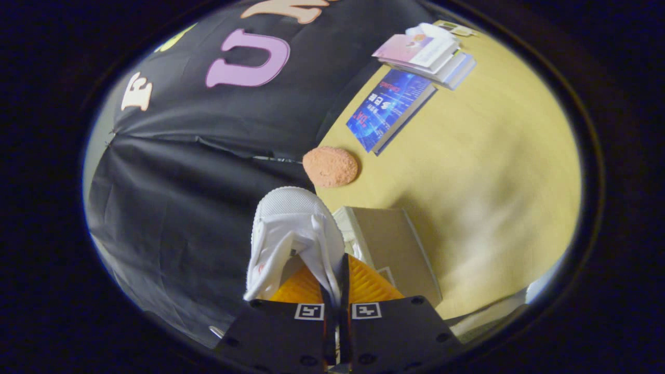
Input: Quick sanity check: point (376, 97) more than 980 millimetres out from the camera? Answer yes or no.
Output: No
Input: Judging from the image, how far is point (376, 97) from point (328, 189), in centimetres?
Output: Roughly 38.7 centimetres
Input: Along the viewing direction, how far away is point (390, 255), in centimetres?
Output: Roughly 23.5 centimetres
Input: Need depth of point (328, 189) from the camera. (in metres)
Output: Roughly 0.602 metres
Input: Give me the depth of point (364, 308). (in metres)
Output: Roughly 0.063 metres
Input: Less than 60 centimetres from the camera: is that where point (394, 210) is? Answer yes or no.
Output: Yes
